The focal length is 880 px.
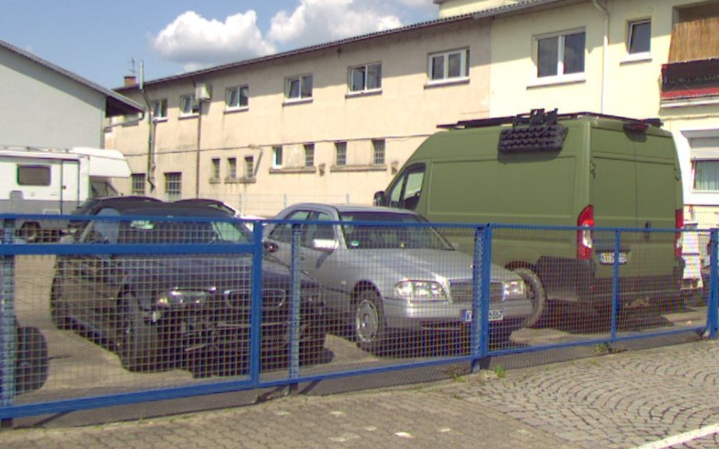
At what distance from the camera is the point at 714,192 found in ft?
69.0

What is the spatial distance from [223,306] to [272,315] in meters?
0.52

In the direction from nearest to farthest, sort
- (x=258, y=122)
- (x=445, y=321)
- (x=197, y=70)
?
1. (x=445, y=321)
2. (x=258, y=122)
3. (x=197, y=70)

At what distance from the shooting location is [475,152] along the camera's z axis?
11.6 meters

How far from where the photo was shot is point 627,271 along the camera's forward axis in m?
9.56

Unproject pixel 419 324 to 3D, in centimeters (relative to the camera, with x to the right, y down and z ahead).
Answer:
(57, 89, 820)

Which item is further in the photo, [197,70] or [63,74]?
[197,70]

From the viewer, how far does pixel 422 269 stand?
27.7ft

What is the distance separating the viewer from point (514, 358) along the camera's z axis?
27.7 feet

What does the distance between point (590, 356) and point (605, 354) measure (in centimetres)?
19

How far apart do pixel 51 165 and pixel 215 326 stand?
22717mm

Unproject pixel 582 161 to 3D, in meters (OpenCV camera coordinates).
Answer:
(2.59, -0.70, 10.09)

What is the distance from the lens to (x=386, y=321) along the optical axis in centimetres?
839

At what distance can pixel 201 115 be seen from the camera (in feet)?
133

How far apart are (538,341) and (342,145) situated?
23743 mm

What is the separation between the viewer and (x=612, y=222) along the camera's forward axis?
10294 mm

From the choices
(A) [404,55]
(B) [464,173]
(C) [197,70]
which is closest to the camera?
(B) [464,173]

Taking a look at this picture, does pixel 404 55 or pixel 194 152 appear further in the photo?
pixel 194 152

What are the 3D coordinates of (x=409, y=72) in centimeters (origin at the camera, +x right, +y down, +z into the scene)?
(171, -491, 2949)

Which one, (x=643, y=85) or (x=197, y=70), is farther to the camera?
(x=197, y=70)

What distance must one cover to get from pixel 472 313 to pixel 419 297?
54 centimetres

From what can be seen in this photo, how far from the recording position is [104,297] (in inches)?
214

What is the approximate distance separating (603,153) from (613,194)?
0.49 meters
